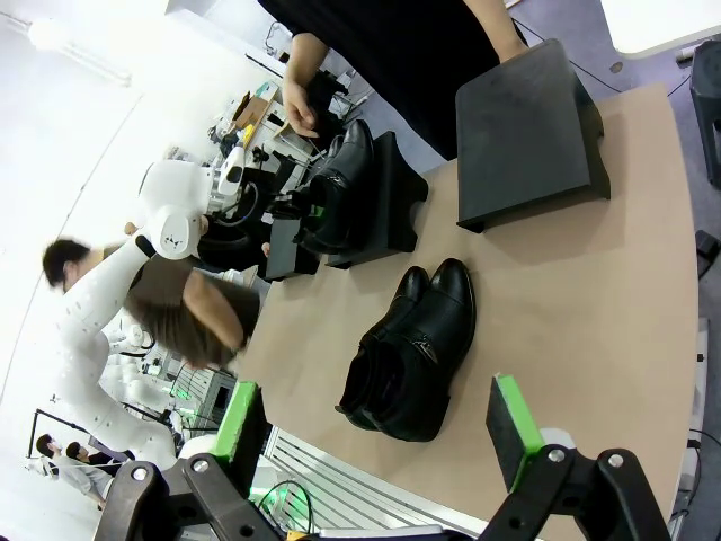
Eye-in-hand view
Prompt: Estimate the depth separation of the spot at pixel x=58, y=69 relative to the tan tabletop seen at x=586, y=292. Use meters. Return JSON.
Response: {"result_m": 3.594}

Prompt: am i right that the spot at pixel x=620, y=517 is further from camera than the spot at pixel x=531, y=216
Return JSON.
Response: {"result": false}

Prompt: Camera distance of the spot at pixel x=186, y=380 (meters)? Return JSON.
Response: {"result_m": 2.507}

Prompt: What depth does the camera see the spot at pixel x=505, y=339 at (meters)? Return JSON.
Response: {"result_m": 0.505}

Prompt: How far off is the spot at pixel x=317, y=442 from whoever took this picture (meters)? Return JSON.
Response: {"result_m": 0.743}

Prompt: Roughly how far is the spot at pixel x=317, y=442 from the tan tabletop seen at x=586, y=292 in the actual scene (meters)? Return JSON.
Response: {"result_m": 0.557}

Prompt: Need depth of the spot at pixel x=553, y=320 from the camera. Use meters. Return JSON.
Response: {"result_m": 0.456}

